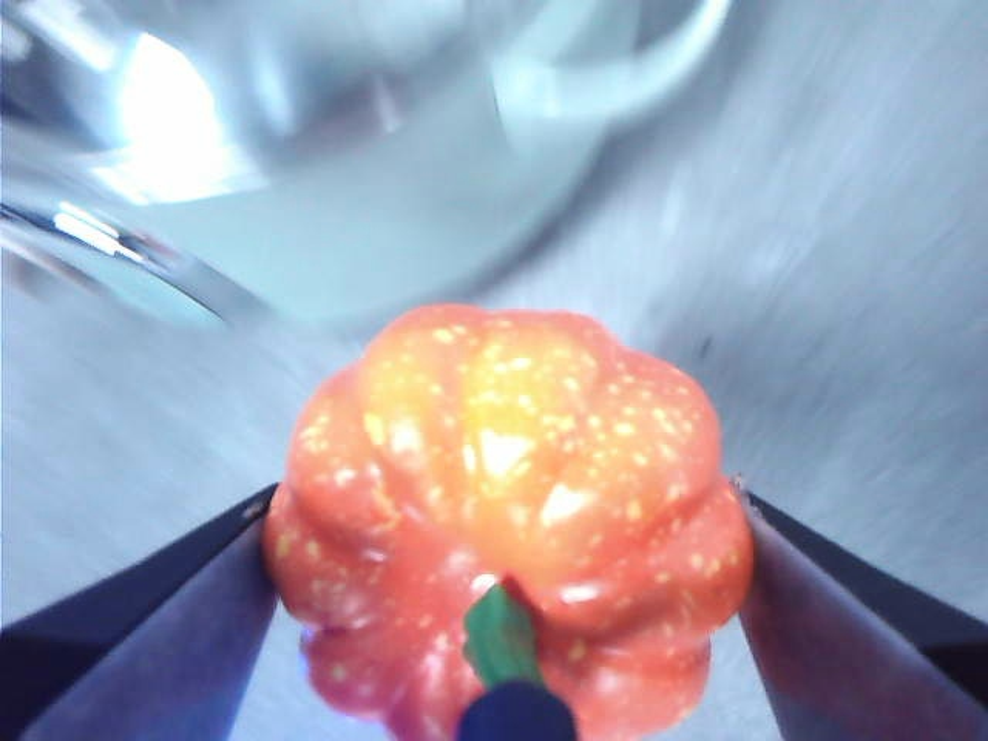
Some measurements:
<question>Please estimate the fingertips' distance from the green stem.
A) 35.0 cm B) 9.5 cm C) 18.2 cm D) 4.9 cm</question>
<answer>D</answer>
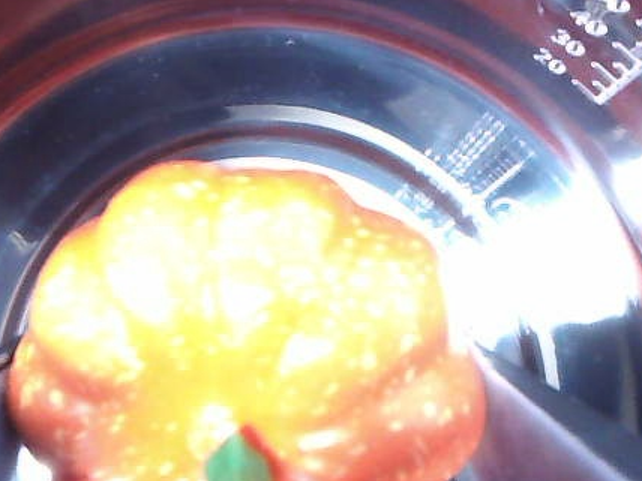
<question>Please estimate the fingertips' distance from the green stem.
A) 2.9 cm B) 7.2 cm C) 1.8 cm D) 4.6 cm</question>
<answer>D</answer>
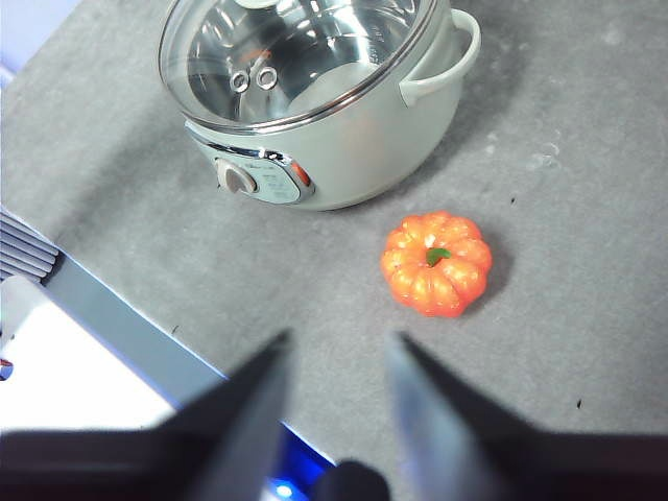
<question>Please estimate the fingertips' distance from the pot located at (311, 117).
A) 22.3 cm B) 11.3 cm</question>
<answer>A</answer>
